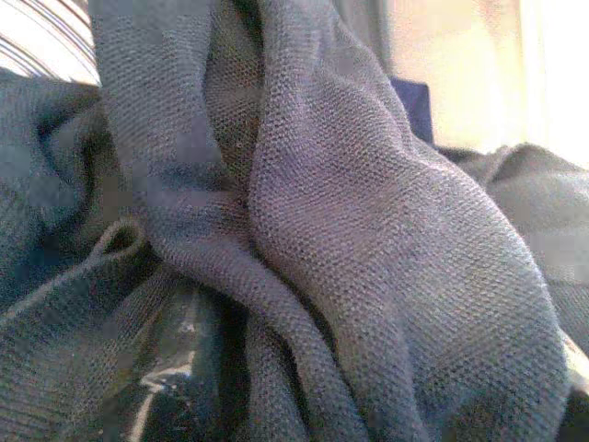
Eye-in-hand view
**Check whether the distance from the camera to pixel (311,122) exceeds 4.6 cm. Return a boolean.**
True

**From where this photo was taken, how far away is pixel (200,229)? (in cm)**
7.2 cm

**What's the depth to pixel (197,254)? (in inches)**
2.7 in

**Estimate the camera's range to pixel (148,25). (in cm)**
7.1 cm

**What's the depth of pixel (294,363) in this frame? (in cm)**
6.0 cm

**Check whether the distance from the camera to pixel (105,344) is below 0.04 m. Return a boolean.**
False

